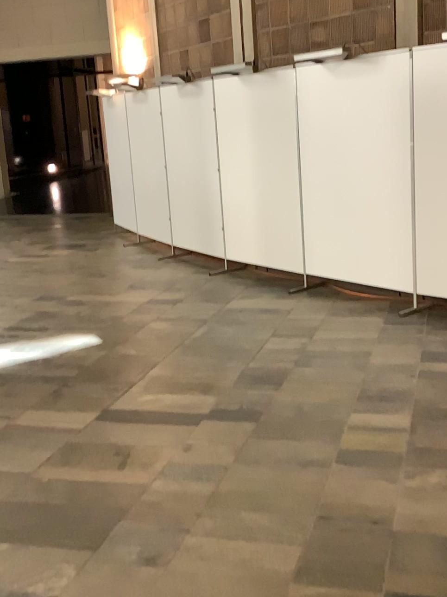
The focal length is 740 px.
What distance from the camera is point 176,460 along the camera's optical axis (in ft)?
11.5

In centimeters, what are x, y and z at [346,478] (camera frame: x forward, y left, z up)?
(322, -53, -77)

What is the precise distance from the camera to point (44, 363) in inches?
196

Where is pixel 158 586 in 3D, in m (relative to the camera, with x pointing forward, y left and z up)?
(2.61, 0.22, -0.97)

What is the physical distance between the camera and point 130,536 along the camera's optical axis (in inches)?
115

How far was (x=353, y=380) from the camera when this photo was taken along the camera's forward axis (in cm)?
429

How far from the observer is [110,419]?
4.04 meters

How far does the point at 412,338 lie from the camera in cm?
491

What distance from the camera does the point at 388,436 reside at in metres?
3.56

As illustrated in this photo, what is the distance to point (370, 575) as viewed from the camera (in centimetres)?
255

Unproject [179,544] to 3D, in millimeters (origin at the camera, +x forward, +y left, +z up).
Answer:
(2839, 160, -908)

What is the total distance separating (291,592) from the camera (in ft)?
8.15
